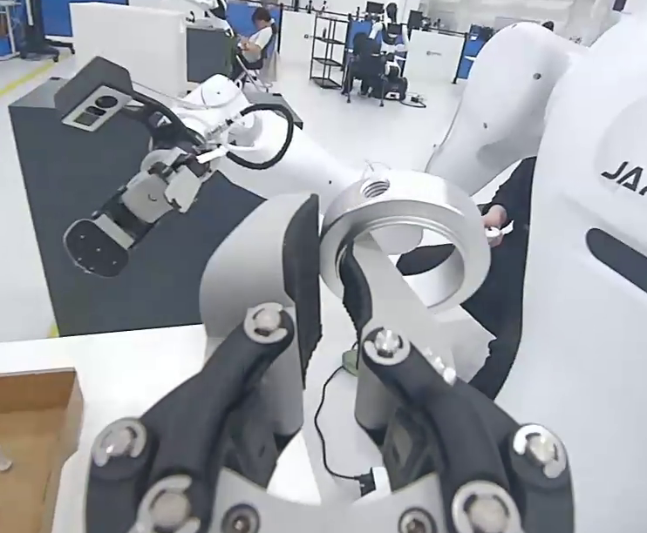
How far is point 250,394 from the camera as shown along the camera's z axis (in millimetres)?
85

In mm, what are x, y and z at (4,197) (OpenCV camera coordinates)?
(-1943, -418, 2460)

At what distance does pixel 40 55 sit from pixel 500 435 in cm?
771.0

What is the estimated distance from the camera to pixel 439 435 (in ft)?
0.247

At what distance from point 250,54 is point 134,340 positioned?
12.915 feet

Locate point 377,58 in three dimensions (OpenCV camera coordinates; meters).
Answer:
(0.761, -2.944, 5.687)

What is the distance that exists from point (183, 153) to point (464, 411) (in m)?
0.384

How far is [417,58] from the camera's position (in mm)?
6668

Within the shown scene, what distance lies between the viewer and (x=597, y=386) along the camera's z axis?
0.288 metres

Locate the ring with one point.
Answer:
[407, 237]

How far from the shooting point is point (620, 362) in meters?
0.266

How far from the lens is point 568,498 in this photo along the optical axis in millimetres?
71

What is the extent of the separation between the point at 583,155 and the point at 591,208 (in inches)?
1.39

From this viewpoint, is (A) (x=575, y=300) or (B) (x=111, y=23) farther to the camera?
(B) (x=111, y=23)

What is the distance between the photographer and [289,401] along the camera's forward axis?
3.73 inches

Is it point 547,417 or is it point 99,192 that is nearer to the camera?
point 547,417

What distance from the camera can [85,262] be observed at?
380mm

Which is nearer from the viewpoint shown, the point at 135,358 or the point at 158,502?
the point at 158,502
